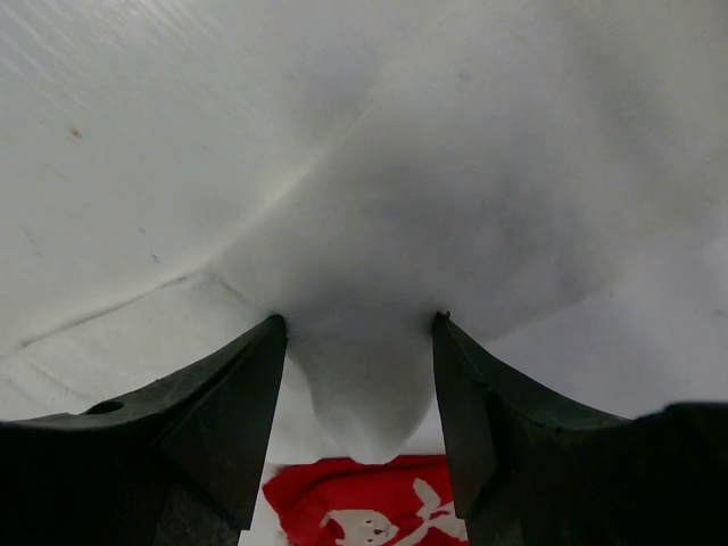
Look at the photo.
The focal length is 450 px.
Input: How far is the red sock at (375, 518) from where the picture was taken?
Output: 20.6 cm
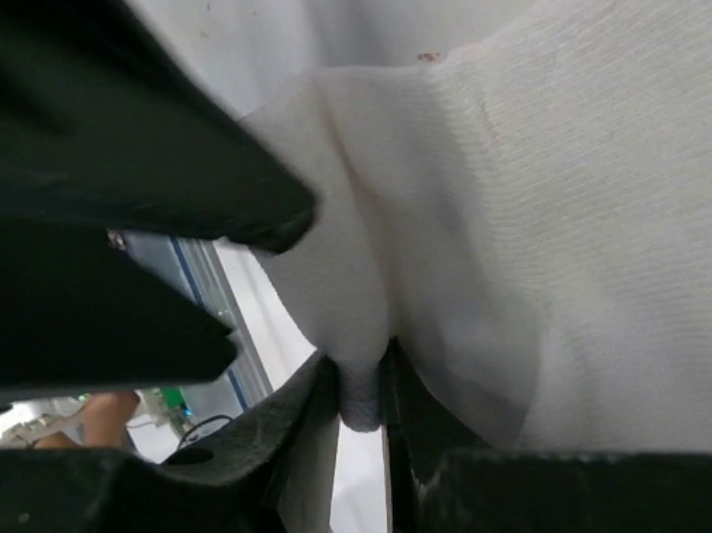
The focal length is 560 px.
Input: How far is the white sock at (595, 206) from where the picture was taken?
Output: 8.4 cm
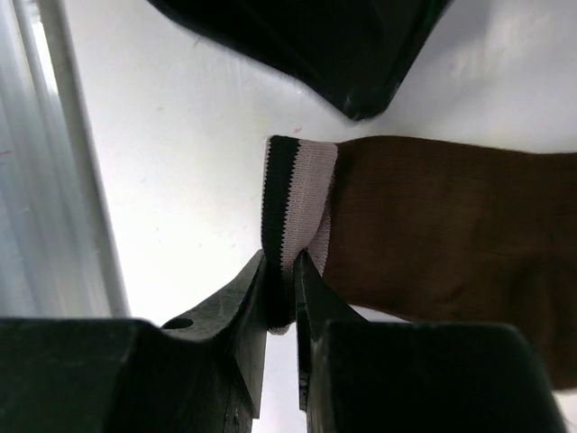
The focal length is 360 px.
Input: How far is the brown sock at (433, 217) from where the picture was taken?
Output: 15.3 cm
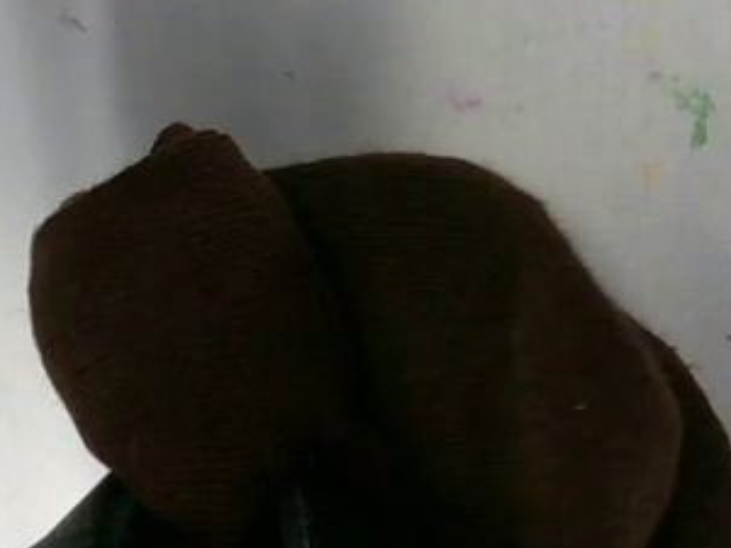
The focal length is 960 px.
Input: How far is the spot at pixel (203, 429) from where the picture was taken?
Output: 11.7 cm
